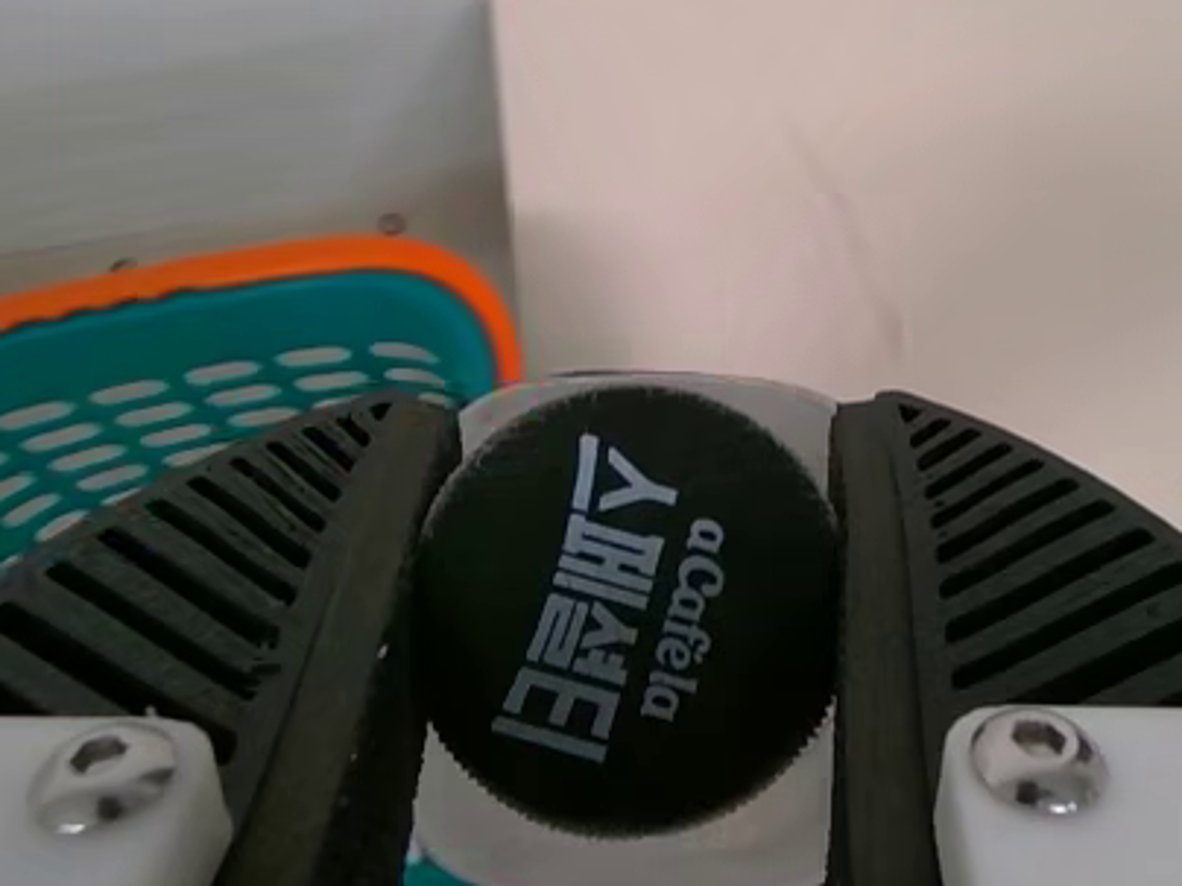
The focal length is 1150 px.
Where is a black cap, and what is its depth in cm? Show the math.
Location: (624, 568)
Opposite edges: (627, 384), (627, 831)
Apparent span = 831 − 384 = 447 px
Actual span ≈ 3.8 cm
Distance from the camera = focal length × actual span ÷ apparent span = 1150 × 3.8 ÷ 447 = 9.8 cm
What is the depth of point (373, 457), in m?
0.108
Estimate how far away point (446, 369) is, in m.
0.385
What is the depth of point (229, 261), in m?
0.374
